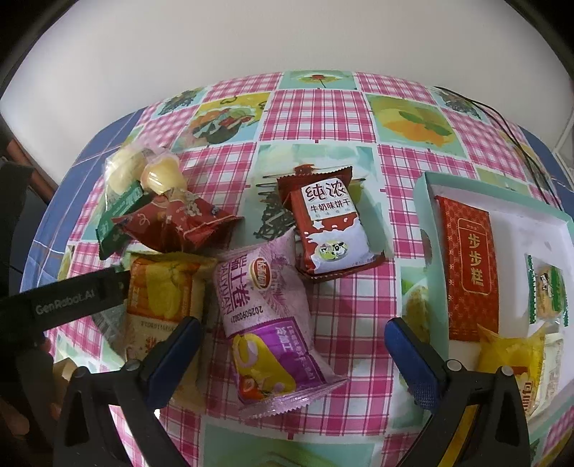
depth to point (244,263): 0.12 m
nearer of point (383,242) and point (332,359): Point (332,359)
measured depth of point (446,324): 0.10 m
